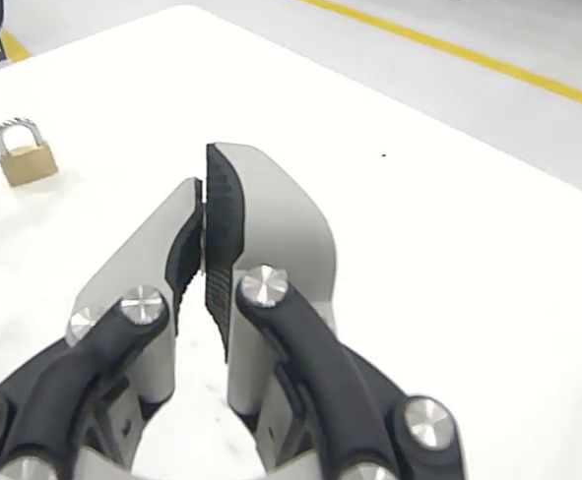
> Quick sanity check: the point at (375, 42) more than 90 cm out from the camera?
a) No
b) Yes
b) Yes
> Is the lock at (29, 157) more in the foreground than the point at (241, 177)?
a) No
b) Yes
a) No
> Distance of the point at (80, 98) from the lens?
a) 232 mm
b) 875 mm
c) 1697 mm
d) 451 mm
d) 451 mm
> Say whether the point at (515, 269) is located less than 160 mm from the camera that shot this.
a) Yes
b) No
b) No
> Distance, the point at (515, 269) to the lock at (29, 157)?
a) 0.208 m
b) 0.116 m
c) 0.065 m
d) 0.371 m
d) 0.371 m
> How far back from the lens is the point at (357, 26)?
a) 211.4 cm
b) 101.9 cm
a) 211.4 cm
